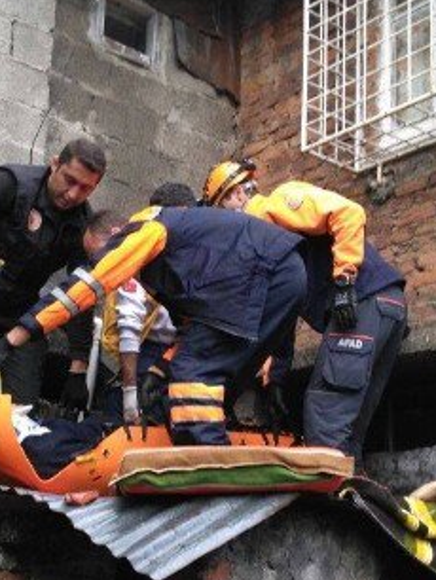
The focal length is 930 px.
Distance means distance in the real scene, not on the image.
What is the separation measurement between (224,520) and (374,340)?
1.70m

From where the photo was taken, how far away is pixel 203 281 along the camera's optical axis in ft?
12.9

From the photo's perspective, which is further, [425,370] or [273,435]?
[425,370]

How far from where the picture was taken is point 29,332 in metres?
3.78

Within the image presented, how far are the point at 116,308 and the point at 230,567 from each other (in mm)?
1662

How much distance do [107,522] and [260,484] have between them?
55 cm

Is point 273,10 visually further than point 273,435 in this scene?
Yes

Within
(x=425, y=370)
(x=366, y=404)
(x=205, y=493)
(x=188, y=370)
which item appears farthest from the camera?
(x=425, y=370)

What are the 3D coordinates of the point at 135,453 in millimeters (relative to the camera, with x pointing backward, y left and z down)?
(-3084, 276, 549)

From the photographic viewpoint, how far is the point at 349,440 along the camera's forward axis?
433 centimetres

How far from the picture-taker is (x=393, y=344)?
4583mm

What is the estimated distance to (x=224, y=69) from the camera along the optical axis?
691cm

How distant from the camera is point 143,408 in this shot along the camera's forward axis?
4168mm

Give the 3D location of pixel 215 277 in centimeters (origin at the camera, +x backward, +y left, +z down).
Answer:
(-394, 1, -5)

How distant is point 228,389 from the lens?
421cm

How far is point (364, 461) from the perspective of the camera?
5.35 metres

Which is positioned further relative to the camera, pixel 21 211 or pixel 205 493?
pixel 21 211

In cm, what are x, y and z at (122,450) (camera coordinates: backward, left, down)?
(-362, 38, 63)

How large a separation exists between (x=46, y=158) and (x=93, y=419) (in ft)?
7.47

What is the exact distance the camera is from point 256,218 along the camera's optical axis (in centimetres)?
418

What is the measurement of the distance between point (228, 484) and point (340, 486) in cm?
38

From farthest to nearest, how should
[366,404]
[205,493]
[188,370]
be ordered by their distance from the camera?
1. [366,404]
2. [188,370]
3. [205,493]

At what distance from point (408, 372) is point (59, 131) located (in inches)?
101
